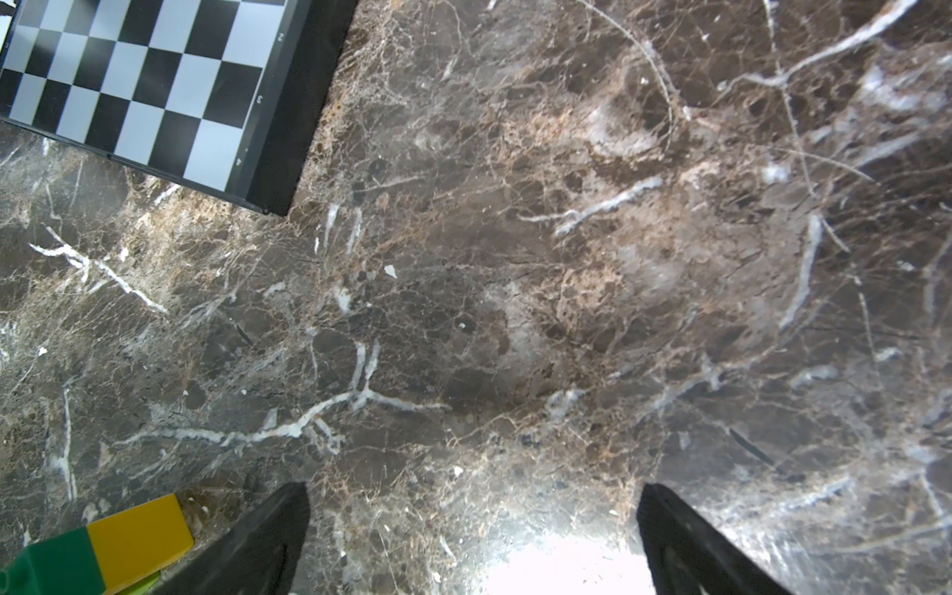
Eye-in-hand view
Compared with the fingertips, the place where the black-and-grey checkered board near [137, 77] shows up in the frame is higher.
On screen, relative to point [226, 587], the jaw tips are higher.
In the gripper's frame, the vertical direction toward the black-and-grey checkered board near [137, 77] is up.
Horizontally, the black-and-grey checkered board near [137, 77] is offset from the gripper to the left.
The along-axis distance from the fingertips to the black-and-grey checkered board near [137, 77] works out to 17.4 cm.
